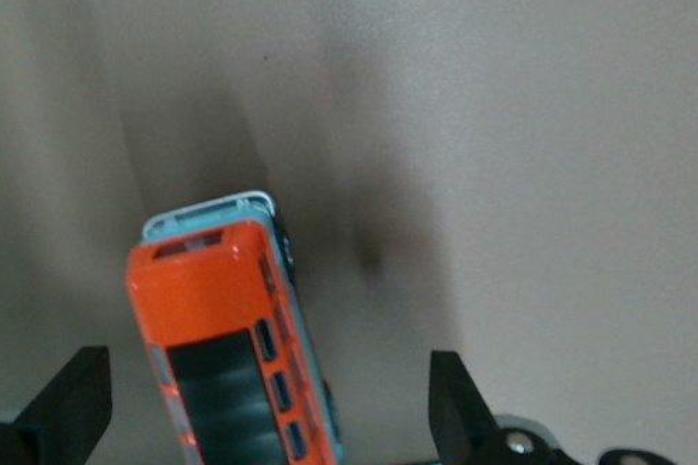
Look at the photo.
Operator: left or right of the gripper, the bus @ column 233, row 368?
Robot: I'm going with left.
